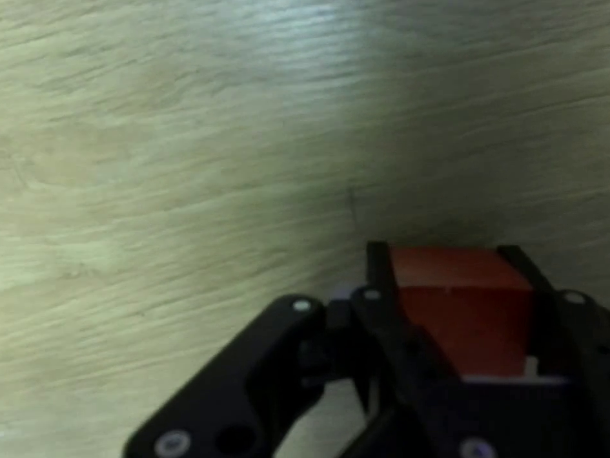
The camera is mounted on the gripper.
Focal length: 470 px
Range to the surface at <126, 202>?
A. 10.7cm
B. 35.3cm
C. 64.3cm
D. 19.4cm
D
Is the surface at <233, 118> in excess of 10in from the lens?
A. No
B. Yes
A
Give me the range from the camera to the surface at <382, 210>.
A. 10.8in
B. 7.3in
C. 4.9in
B
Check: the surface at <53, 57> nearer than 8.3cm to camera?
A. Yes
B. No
B
